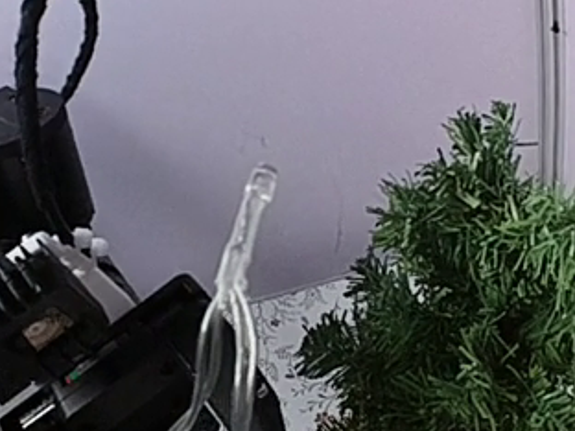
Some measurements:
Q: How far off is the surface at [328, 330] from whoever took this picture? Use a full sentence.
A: Seen from the camera, the surface at [328, 330] lies at a depth of 38.9 cm.
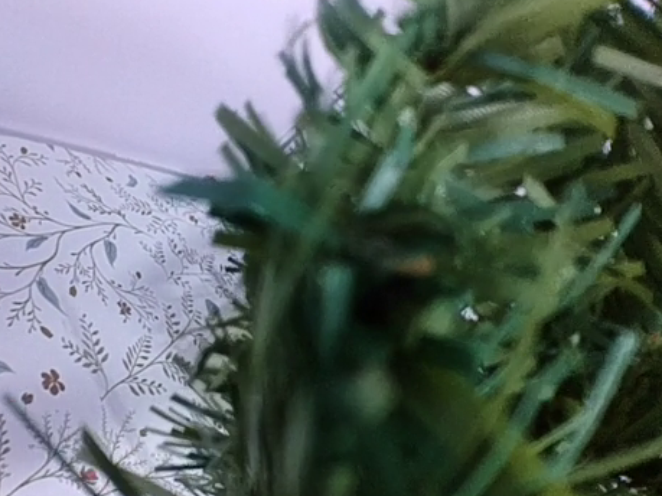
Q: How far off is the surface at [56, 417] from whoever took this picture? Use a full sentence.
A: Seen from the camera, the surface at [56, 417] lies at a depth of 23.6 cm.
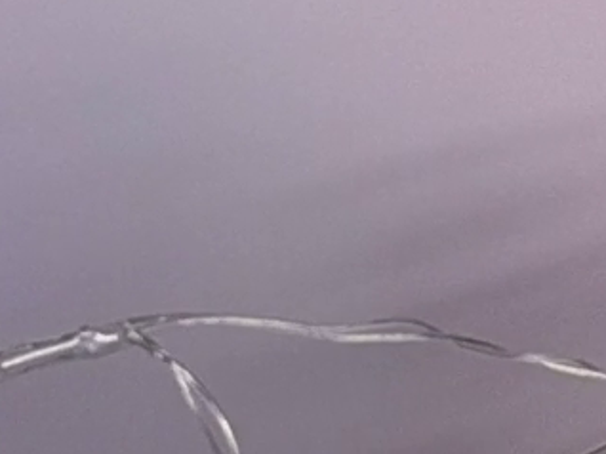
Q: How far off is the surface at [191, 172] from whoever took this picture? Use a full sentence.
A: Seen from the camera, the surface at [191, 172] lies at a depth of 45.6 cm.
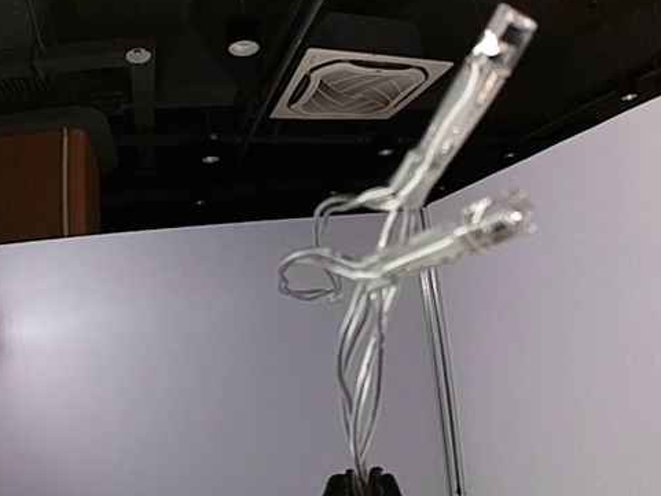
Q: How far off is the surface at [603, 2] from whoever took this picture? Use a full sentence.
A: Seen from the camera, the surface at [603, 2] lies at a depth of 287.2 cm.
